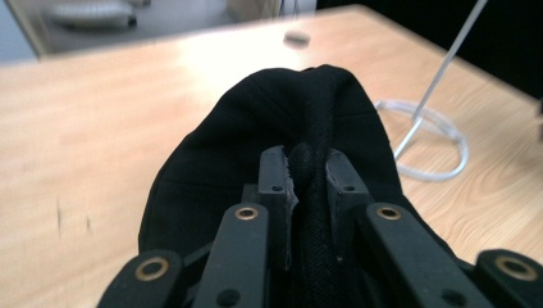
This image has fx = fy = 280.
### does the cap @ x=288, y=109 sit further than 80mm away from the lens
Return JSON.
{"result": true}

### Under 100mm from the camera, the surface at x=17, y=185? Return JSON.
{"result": false}

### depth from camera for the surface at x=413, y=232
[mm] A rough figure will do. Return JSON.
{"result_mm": 63}

